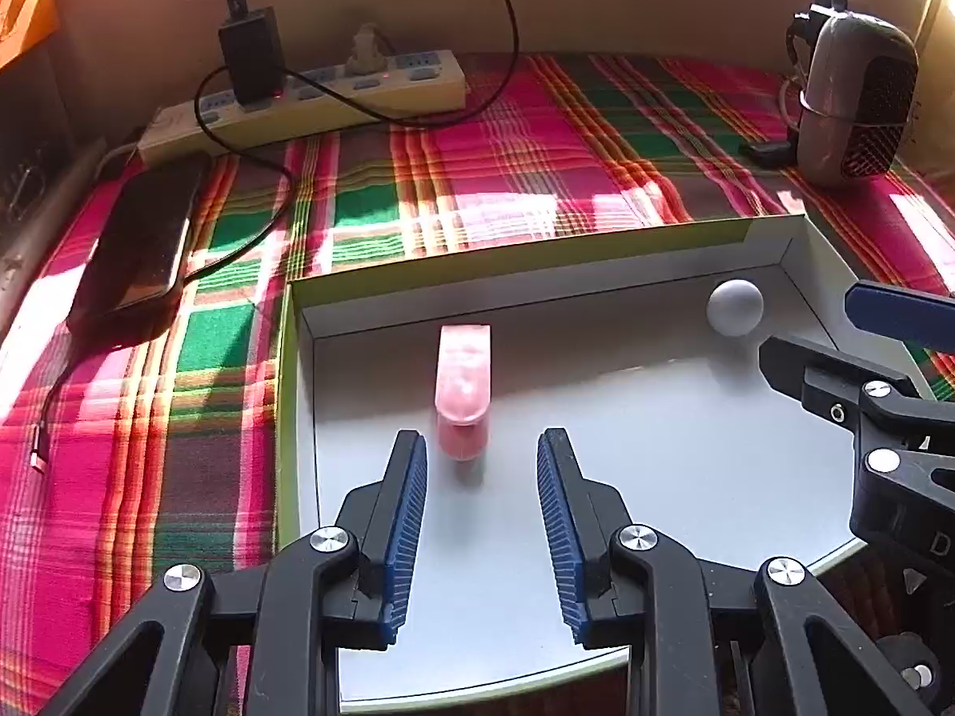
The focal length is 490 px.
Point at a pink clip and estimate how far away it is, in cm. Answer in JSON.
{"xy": [463, 390], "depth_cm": 15.6}
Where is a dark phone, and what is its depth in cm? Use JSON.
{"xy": [130, 286], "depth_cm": 20.9}
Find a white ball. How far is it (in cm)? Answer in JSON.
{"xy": [735, 307], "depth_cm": 18.6}
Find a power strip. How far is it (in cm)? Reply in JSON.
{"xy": [419, 83], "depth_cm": 32.0}
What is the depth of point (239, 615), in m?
0.06
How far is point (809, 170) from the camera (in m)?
0.28
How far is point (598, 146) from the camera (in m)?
0.31
